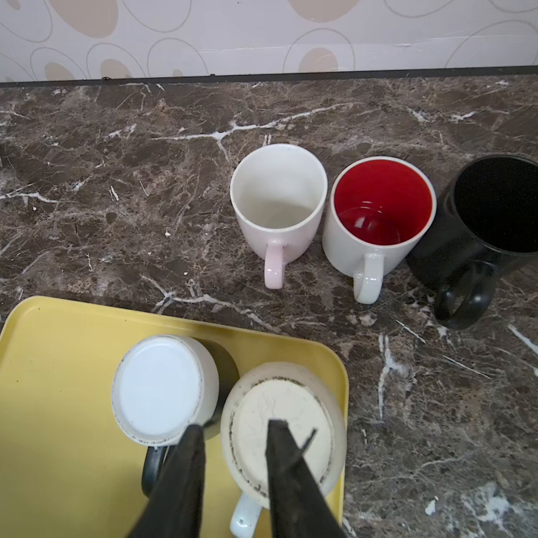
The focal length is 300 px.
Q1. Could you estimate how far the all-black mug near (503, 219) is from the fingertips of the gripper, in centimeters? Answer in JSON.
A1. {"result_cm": 31.1}

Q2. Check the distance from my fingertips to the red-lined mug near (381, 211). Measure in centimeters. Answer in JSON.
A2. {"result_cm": 29.3}

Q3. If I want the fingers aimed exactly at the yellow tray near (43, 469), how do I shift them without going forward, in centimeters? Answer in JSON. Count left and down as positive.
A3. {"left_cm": 18.9, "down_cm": 21.6}

